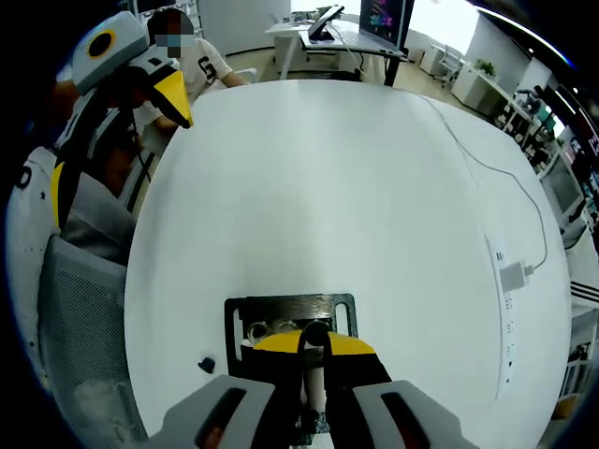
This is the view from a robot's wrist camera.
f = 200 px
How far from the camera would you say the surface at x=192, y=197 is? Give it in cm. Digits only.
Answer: 24.8
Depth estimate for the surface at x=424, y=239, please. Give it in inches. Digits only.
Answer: 9.1
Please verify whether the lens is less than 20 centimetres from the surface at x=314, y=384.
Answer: Yes
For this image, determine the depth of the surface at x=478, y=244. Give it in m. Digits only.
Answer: 0.231
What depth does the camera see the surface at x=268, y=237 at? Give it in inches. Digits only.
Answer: 9.0
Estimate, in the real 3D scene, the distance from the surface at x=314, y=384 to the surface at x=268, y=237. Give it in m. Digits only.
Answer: 0.166
